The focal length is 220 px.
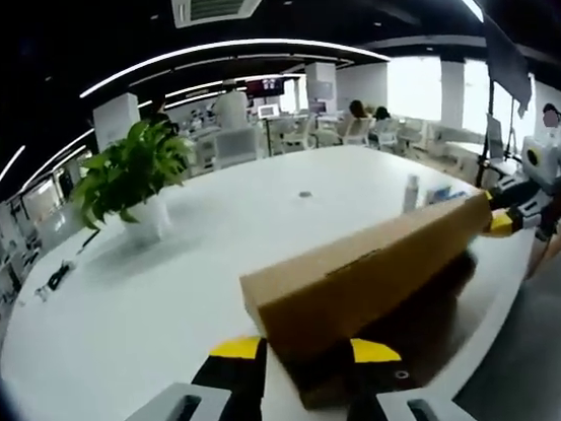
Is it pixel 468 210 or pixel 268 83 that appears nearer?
pixel 468 210

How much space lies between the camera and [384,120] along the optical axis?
304.8 cm

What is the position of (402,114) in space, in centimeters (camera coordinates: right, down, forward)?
(281.8, -246.4, 422.9)

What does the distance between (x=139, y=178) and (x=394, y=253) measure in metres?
0.548

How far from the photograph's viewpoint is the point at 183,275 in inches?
15.72

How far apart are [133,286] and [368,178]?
31.83 inches

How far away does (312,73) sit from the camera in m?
5.126

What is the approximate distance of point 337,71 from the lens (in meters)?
5.520

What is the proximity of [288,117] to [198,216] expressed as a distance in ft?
15.469

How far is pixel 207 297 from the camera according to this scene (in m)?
0.339

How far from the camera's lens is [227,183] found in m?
0.872

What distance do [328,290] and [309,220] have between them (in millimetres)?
421

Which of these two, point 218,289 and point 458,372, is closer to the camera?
point 458,372

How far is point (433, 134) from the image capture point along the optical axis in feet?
11.476

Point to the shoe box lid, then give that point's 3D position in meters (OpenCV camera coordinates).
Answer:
(361, 283), at (0.045, 0.040, 0.107)

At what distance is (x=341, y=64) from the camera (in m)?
5.114

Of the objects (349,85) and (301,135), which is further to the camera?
(349,85)

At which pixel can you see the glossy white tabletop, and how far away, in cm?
(173, 287), 36.8 cm

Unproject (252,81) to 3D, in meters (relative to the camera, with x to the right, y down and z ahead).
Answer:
(-0.495, -2.021, 2.903)
